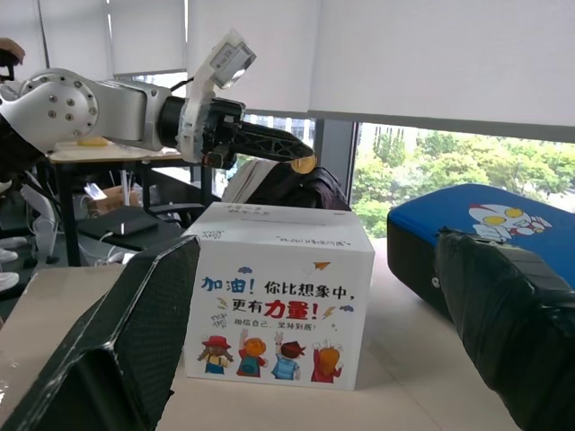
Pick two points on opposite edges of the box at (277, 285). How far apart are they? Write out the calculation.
Real span ≈ 17.2 cm
Opposite edges: (271, 383), (283, 207)
Span in the image = √((283 − 271)² + (383 − 207)²) = 176 px
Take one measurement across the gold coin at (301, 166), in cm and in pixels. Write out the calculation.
Real span ≈ 2.7 cm
Opposite edges: (292, 168), (316, 163)
Span in the image = √((316 − 292)² + (168 − 163)²) = 25 px
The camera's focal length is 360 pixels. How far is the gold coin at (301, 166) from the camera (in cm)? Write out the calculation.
Distance from the camera = focal length × real span / span in the image = 360 × 2.7 / 25 = 38.9 cm
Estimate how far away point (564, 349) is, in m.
0.06
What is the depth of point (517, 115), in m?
0.68
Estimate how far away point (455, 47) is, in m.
0.78
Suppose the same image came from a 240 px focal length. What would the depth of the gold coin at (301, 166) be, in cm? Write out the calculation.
Distance from the camera = focal length × real span / span in the image = 240 × 2.7 / 25 = 25.9 cm
